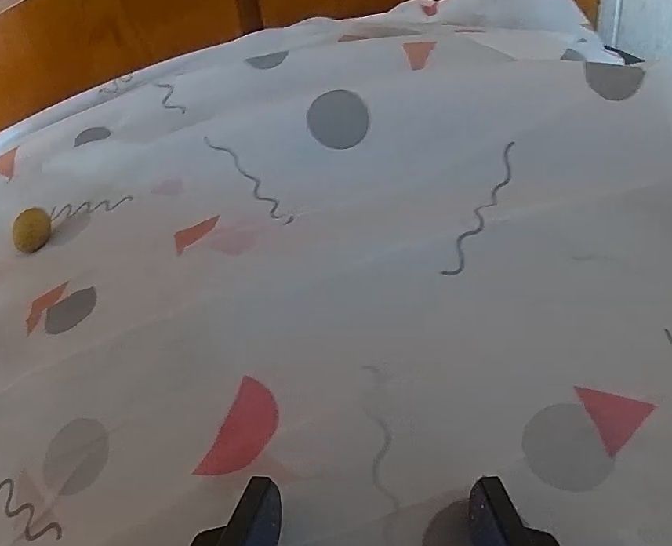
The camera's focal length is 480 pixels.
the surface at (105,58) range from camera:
38.6 cm.
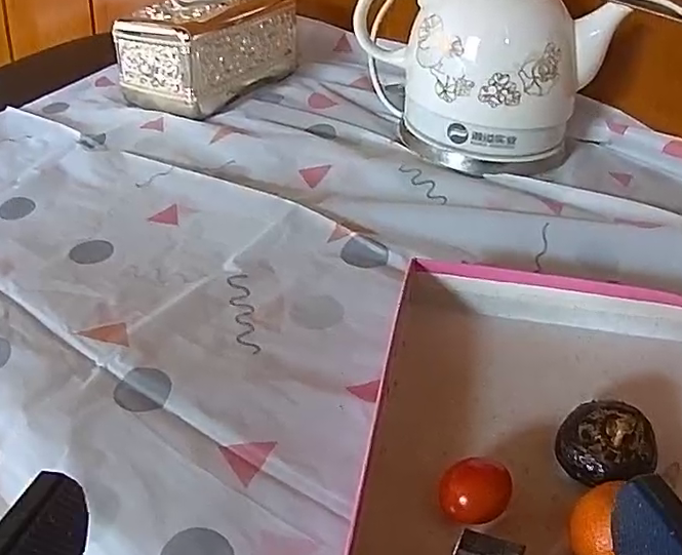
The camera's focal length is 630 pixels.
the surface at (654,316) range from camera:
33.7 cm.
